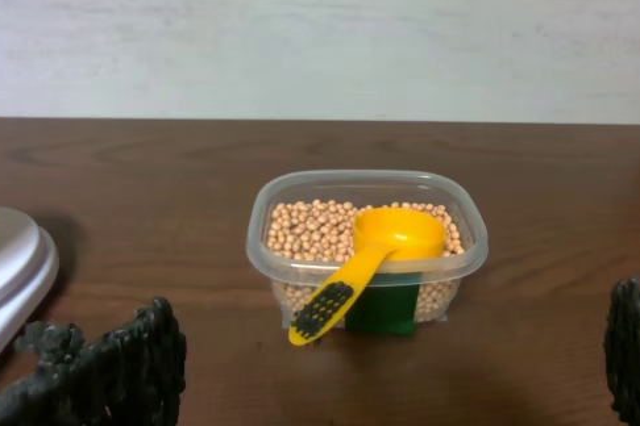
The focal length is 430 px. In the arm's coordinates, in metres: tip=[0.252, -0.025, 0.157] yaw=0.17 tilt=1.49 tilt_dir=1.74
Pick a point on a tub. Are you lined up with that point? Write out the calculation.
Tub: at (310, 232)
Going straight down, the gripper lands: below the image
Error right in the image ≈ -0.046 m
Error up in the image ≈ 0.188 m
Image right, in the arm's axes = (cos(yaw), sin(yaw)) = (cos(0.17), sin(0.17)) = (0.986, 0.169)
Image up, in the arm's axes = (-sin(yaw), cos(yaw)) = (-0.169, 0.986)
Move = error right · image right + error up · image up = -0.046 · (0.986, 0.169) + 0.188 · (-0.169, 0.986) = (-0.077, 0.178) m
New position = tip + move = (0.252, -0.025) + (-0.077, 0.178) = (0.175, 0.153) m
Length of the move = √((-0.077)² + 0.178²) = 0.194 m
Lined up (within 0.02 m)? 0.194 ≥ 0.02, so no
